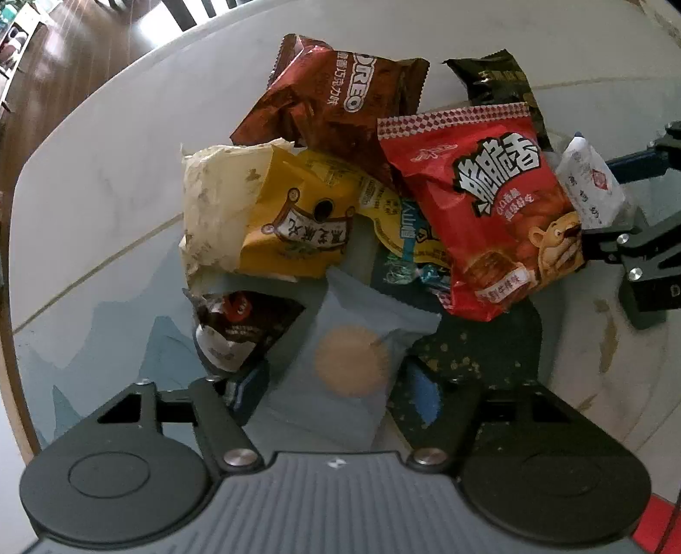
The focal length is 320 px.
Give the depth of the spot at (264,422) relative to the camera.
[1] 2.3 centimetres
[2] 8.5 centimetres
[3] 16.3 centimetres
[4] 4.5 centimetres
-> 3
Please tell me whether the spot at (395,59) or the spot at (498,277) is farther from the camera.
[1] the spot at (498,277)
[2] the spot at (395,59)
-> 2
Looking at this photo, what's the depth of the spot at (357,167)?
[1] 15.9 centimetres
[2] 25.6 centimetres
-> 1
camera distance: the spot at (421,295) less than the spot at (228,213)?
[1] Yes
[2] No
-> 2
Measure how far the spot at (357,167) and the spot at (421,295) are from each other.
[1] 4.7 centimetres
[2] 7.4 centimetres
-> 2
